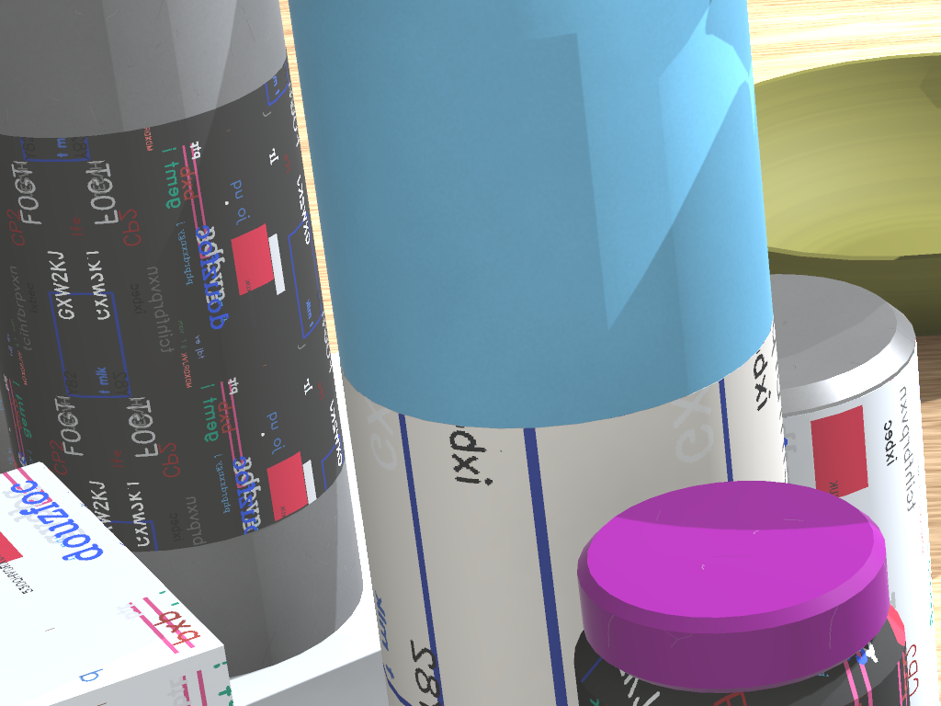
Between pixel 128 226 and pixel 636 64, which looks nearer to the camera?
pixel 636 64

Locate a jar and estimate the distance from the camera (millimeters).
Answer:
(739, 603), 567 millimeters

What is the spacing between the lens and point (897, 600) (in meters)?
0.762

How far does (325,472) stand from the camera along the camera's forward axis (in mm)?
870

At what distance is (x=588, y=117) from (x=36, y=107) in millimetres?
239

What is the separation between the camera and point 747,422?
2.115 feet

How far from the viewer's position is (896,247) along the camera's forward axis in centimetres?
107.0

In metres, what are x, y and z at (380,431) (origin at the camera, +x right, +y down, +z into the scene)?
(-0.018, 0.015, 0.645)

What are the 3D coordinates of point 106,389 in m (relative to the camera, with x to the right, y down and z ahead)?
(-0.092, 0.009, 0.832)

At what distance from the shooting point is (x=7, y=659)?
18.21 inches

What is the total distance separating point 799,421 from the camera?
73.2 cm

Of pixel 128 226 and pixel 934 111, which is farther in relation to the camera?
pixel 934 111

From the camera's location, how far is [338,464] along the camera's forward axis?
2.881 feet

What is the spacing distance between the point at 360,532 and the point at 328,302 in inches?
6.80

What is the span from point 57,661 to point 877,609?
0.174 m

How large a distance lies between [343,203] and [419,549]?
0.072 m

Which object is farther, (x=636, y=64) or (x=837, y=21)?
(x=837, y=21)

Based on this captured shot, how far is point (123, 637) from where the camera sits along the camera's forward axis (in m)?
0.465
